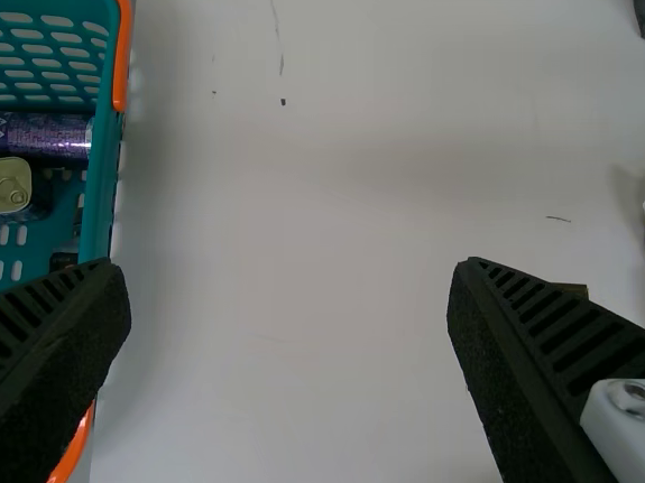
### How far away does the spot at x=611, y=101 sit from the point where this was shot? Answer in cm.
41 cm

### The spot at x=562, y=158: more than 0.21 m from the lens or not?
yes

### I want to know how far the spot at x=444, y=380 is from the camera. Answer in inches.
13 in

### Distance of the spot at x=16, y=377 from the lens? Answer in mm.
72 mm

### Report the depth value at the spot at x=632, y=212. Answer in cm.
39 cm

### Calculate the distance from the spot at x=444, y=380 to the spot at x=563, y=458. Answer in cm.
29 cm

